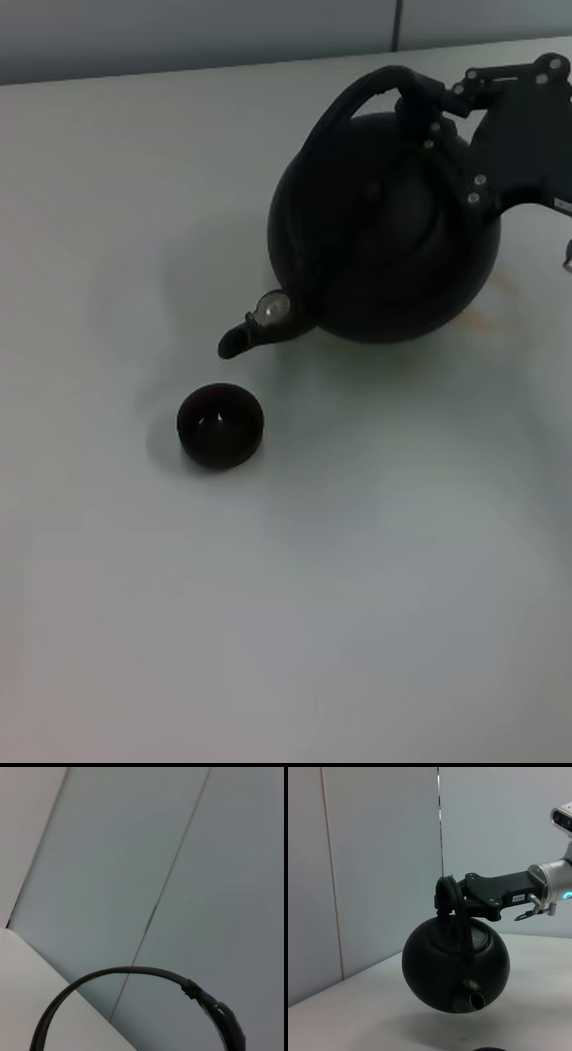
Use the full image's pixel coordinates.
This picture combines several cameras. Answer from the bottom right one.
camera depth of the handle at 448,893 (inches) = 15.1
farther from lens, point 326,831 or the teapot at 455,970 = point 326,831
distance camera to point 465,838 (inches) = 36.6
